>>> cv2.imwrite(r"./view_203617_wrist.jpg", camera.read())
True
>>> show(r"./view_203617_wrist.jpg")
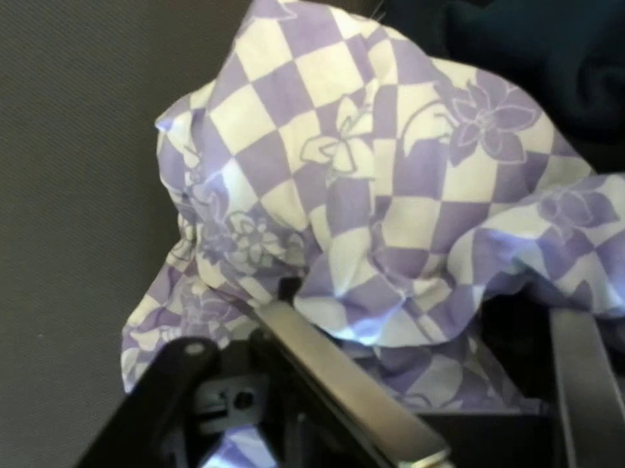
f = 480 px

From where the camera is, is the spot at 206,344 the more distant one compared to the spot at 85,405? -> no
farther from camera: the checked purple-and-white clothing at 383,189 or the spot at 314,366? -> the checked purple-and-white clothing at 383,189
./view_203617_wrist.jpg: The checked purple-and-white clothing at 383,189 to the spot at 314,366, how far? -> about 5.4cm
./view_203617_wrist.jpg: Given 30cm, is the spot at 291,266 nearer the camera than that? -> yes
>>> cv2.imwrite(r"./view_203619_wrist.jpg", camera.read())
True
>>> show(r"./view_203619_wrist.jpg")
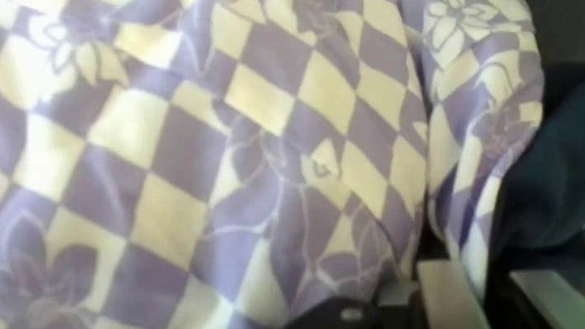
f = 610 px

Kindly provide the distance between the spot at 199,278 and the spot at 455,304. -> about 5.5cm
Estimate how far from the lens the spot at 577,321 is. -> about 10.7cm
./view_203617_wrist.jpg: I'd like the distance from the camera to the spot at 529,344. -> about 12.9cm
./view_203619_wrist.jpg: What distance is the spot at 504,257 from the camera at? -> about 14.4cm
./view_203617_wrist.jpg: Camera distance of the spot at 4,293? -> about 21.1cm
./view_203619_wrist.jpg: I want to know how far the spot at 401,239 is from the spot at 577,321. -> about 4.5cm
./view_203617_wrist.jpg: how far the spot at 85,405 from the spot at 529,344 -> about 19.3cm
